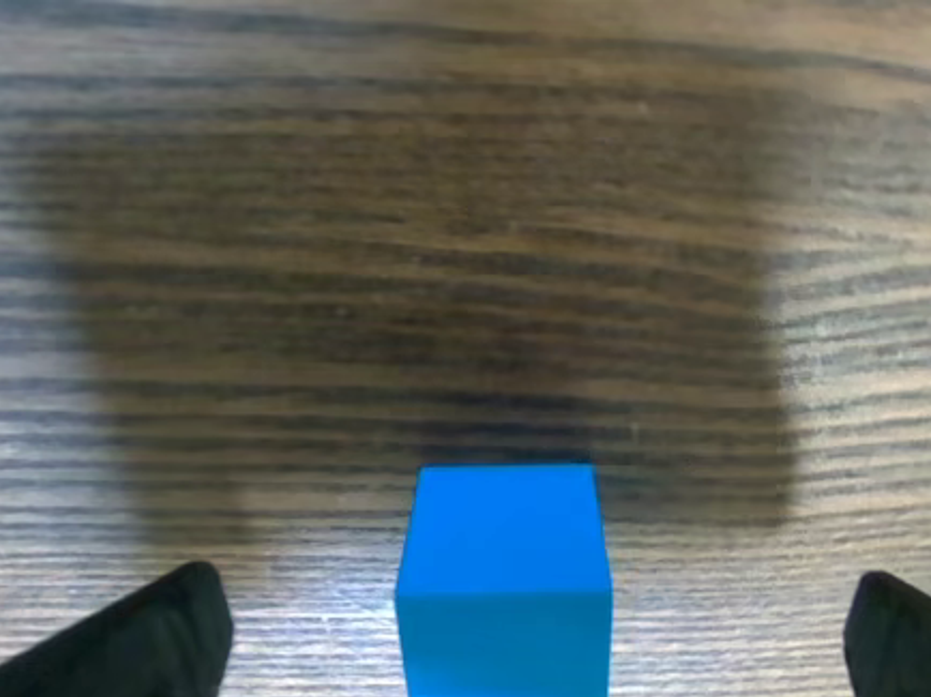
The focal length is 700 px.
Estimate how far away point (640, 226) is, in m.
0.089
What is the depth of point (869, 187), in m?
0.088
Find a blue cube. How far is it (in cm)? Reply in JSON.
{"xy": [505, 577], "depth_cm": 8.3}
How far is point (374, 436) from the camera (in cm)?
10.1
